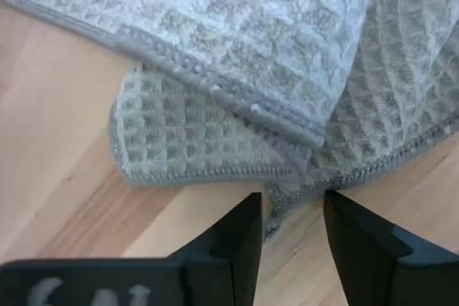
Relative to the gripper, how far over to the left or right is the thin grey waffle-weave microfiber towel at (444,54)? I need it in mm.
52 to the right
Please tell me the depth of the thin grey waffle-weave microfiber towel at (444,54) as seen from the camera. I need it in mm.
96
